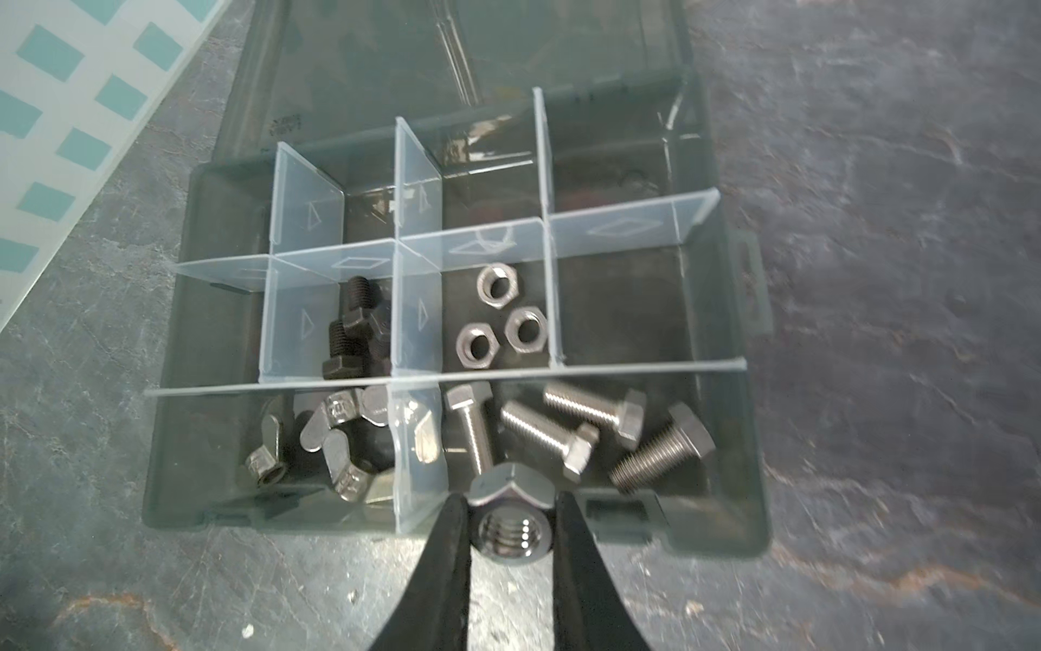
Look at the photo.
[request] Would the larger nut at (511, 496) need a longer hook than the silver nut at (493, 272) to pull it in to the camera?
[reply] no
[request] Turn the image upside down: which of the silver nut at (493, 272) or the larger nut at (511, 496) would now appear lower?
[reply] the silver nut
